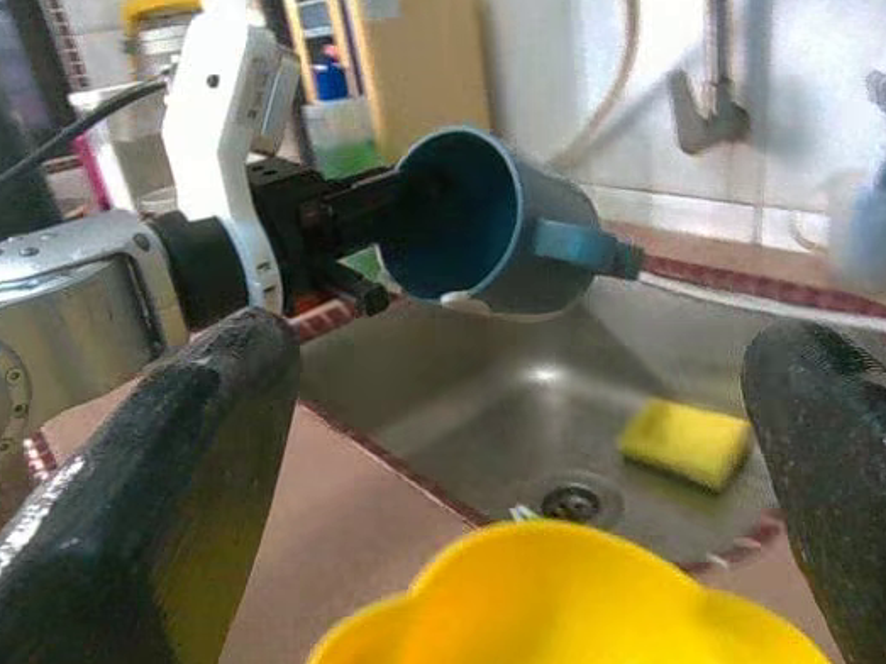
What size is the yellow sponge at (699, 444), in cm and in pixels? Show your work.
True size ≈ 9.9 cm
Endpoints: (632, 419), (741, 460)
Size in the image = √((741 - 632)² + (460 - 419)²) = 116 px
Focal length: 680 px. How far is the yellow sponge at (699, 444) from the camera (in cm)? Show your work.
Distance = focal length × true size / size in the image = 680 × 9.9 / 116 = 58.0 cm
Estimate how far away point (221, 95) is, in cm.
24.0
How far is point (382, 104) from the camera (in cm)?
67.5
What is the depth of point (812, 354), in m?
0.085
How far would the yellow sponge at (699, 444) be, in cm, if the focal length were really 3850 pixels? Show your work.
Distance = focal length × true size / size in the image = 3850 × 9.9 / 116 = 328.6 cm
